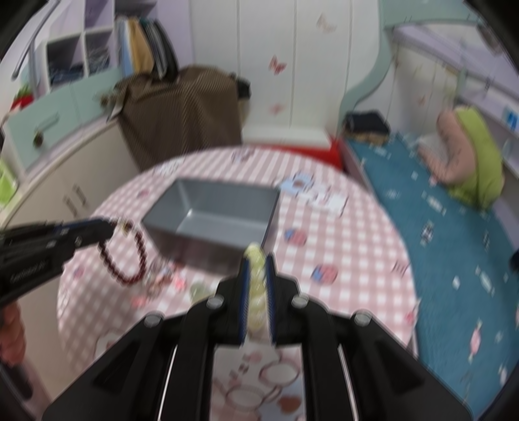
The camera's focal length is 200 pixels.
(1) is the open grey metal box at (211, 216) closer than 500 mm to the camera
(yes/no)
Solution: yes
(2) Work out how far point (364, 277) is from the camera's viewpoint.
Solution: roughly 213 mm
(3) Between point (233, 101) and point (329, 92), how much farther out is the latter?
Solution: roughly 212 mm
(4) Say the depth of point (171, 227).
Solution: roughly 268 mm
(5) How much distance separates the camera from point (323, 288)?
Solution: roughly 209 mm
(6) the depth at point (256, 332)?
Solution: roughly 177 mm
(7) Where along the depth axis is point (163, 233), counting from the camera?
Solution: roughly 196 mm
